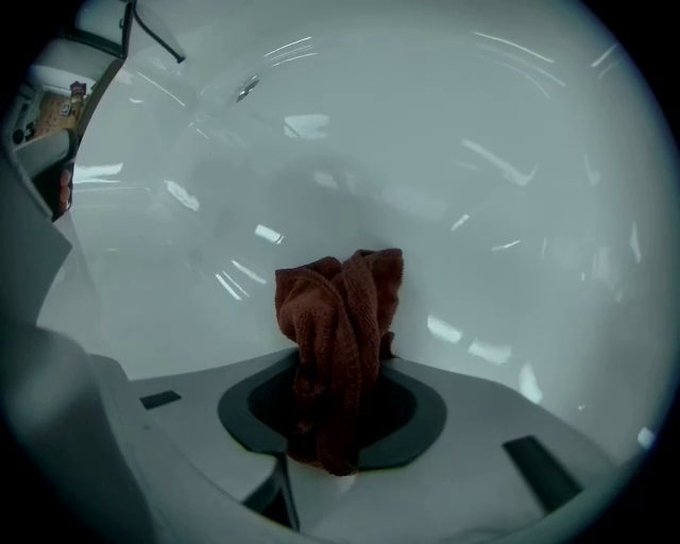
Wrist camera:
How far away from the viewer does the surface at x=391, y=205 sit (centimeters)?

11.7 centimeters

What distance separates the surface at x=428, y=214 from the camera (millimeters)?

111 millimeters

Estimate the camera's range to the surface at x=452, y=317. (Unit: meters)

0.102 meters

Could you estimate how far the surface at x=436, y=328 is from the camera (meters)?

0.105 meters

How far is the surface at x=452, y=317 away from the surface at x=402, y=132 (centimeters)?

15.9 centimeters

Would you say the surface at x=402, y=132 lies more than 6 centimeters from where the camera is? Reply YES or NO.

YES

